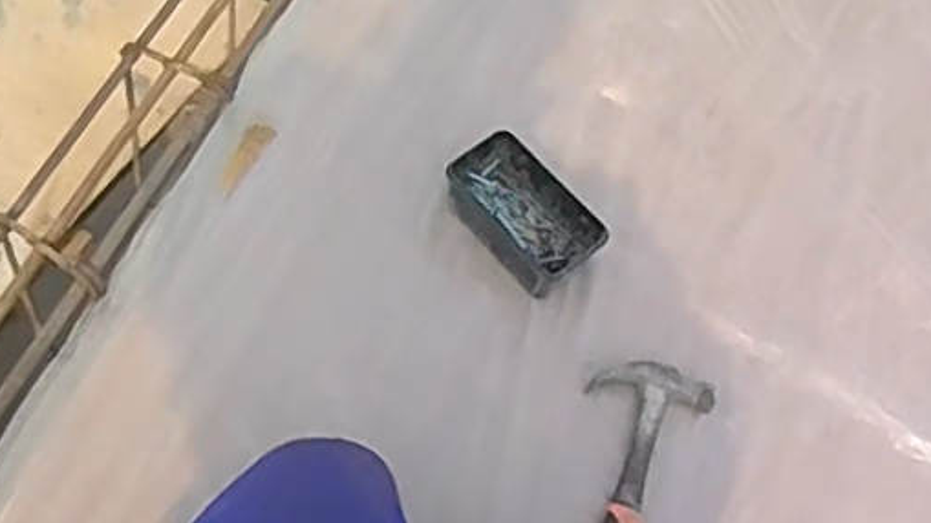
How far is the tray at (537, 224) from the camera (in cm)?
99.7
